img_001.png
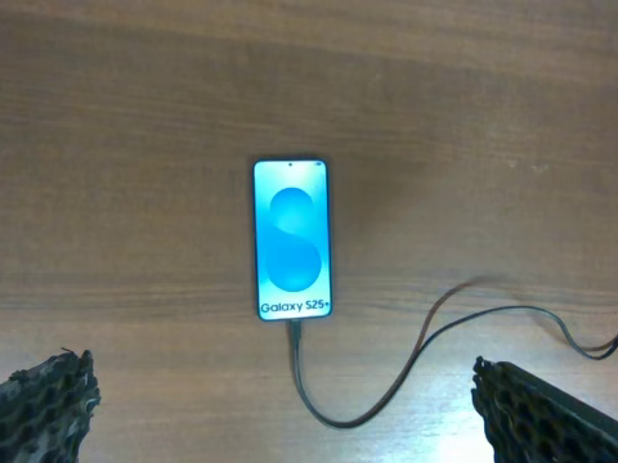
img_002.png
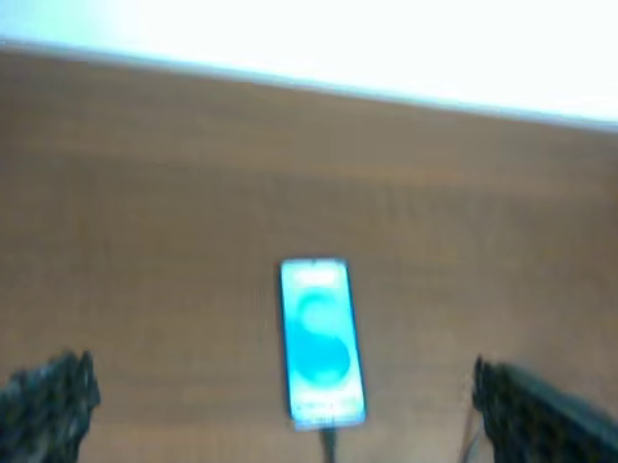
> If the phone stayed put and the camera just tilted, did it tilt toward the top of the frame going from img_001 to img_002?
Yes.
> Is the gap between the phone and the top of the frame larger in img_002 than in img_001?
Yes.
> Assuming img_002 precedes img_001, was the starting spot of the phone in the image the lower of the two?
Yes.
